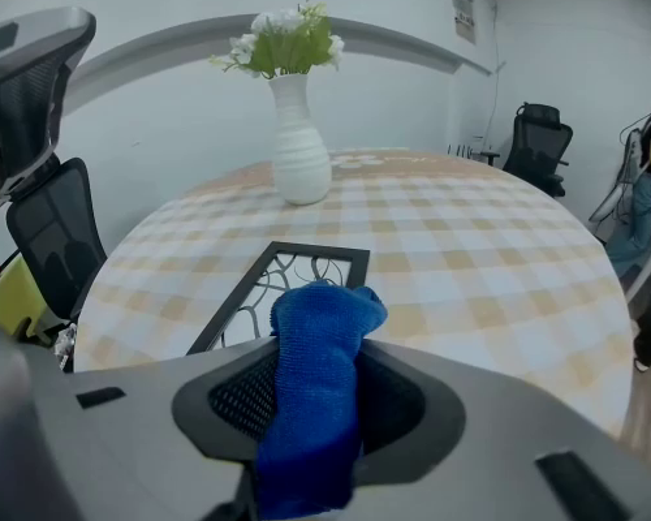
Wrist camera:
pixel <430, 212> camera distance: 10.1 in
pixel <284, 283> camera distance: 6.9 in
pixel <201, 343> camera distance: 5.0 in
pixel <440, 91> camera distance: 49.5 in
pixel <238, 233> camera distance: 10.4 in
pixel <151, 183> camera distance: 32.2 in
